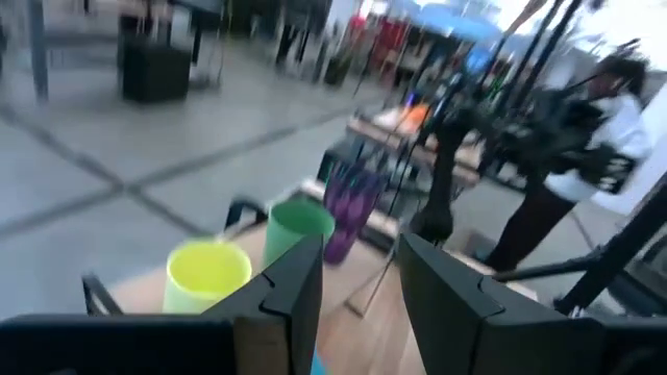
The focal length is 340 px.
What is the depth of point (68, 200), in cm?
203.1
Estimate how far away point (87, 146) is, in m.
2.56
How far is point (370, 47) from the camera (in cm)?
502.4
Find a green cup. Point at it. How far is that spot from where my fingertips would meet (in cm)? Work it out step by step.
Where the fingertips would meet: pixel (367, 249), depth ≈ 11.0 cm
Green cup: pixel (299, 219), depth ≈ 46.4 cm
Ahead = object depth - fingertip depth = 46.4 - 11.0 = 35.4 cm
Right of the fingertips ≈ -6.0 cm
Down from the fingertips ≈ 2.1 cm
Total distance = √(ahead² + right² + down²) = √(35.4² + (-6.0)² + 2.1²) = 36.0 cm
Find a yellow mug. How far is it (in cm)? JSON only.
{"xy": [210, 267], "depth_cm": 39.4}
